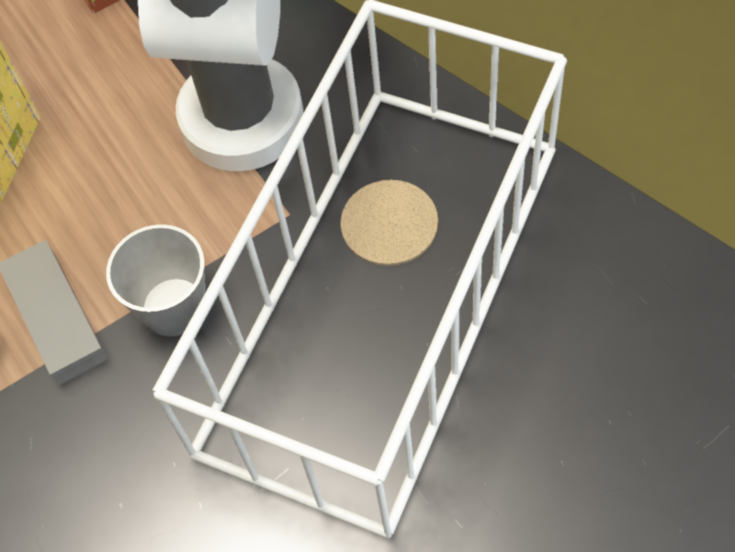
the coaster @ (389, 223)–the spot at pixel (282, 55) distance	23.3 cm
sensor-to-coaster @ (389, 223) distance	108.8 cm
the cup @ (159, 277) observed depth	106.8 cm
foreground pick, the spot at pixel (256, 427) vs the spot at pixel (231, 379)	The spot at pixel (256, 427)
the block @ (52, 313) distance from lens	104.3 cm
